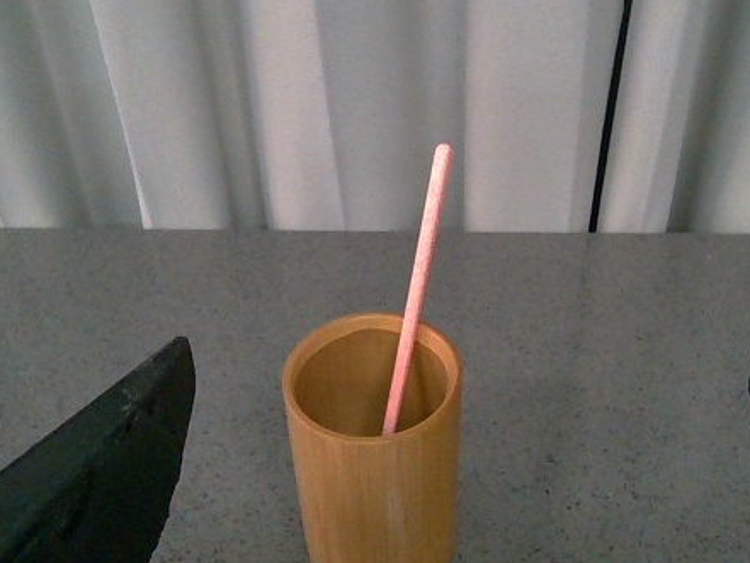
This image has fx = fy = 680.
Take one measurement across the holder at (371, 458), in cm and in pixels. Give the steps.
Actual span ≈ 7.5 cm
Edge pixels: (293, 459), (458, 459)
Apparent span = 458 - 293 = 165 px
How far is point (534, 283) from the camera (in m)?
0.578
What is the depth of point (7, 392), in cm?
47.7
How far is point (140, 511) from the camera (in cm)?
8.4
